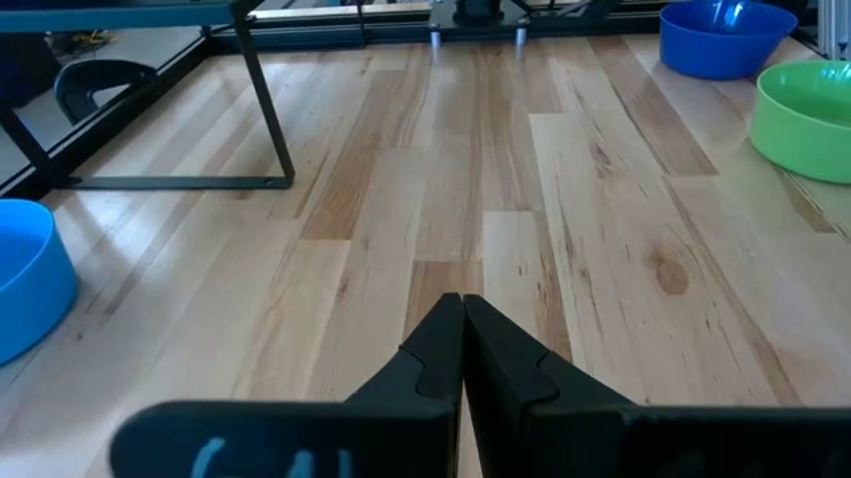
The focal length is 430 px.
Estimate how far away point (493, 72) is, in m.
0.478
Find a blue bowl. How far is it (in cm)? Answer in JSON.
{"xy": [36, 270], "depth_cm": 23.4}
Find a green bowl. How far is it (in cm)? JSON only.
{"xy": [819, 125], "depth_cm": 27.5}
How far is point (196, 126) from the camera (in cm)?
42.9
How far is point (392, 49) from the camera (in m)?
0.549
